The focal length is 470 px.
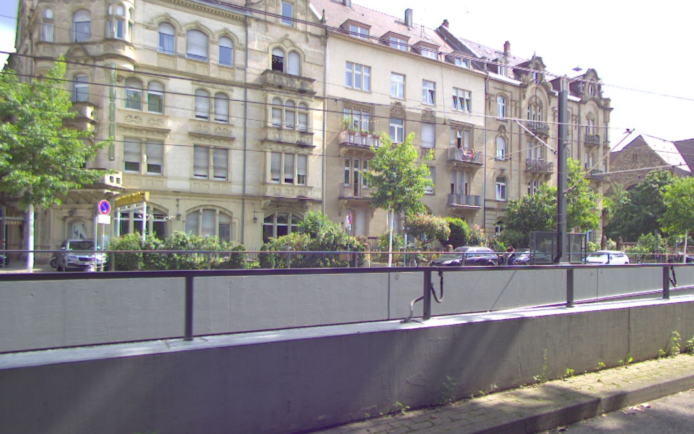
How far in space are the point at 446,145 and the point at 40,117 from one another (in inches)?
1156

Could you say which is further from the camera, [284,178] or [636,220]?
[636,220]

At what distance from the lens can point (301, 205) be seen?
32481 mm

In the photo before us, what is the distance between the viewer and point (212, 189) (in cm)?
2970

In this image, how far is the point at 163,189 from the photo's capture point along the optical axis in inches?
1110

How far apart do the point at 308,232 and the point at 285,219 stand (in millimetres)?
7510

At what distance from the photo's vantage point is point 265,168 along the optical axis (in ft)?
100

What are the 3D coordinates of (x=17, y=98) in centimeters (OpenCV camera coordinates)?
(-1118, -386, 1626)

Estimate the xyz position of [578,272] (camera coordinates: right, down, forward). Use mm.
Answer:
(8880, 2055, 17701)

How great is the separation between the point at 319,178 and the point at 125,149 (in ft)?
40.9

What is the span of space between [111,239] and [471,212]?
1108 inches

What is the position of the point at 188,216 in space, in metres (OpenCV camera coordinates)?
(-9.83, 0.00, 29.33)

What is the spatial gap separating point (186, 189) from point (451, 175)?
72.4 ft

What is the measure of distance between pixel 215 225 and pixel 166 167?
14.6 ft

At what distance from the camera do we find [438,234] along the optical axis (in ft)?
105

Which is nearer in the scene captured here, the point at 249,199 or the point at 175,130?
the point at 175,130

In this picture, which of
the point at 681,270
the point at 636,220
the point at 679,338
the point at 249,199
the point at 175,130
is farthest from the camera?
the point at 636,220

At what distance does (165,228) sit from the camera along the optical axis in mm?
28522

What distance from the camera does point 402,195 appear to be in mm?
23585

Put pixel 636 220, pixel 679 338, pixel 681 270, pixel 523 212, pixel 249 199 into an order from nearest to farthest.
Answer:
pixel 679 338
pixel 681 270
pixel 249 199
pixel 523 212
pixel 636 220

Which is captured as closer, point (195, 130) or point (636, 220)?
point (195, 130)

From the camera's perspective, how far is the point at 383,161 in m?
24.9

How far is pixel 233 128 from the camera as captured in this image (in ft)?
100
